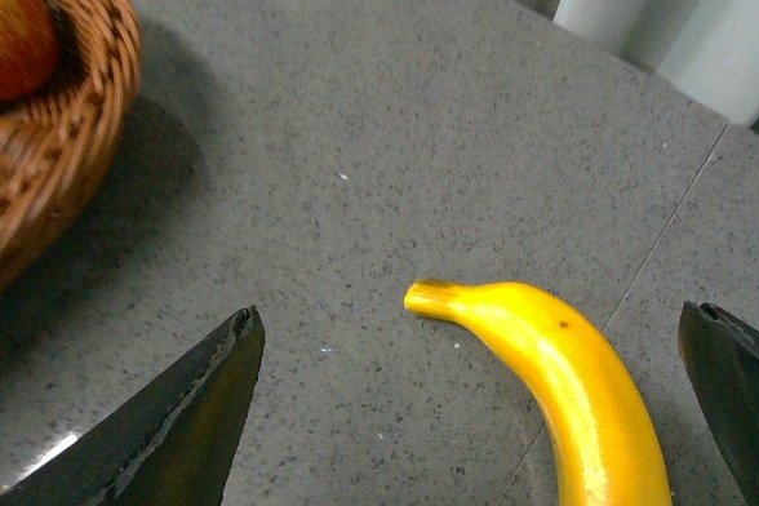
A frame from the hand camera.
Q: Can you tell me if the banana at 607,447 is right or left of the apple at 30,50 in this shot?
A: right
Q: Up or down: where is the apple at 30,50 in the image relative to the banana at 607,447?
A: up
